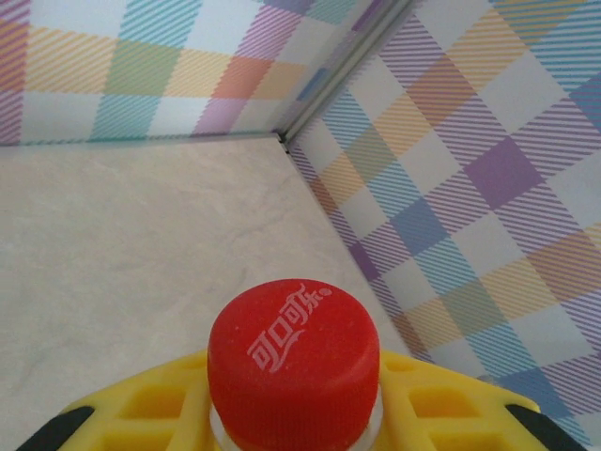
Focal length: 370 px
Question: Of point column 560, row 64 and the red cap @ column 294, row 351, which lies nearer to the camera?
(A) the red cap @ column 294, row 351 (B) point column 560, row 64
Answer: A

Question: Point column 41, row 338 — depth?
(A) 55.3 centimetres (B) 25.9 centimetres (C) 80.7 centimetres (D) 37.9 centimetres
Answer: D

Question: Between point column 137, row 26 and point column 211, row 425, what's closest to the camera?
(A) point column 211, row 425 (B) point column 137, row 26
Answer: A

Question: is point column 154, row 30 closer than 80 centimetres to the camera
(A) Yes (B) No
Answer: A

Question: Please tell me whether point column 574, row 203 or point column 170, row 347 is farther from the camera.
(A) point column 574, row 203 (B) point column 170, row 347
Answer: A

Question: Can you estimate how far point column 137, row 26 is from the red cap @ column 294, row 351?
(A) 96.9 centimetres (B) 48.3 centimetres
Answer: B

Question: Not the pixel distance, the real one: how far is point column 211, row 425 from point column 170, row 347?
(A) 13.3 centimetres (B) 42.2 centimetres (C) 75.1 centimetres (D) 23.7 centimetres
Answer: B

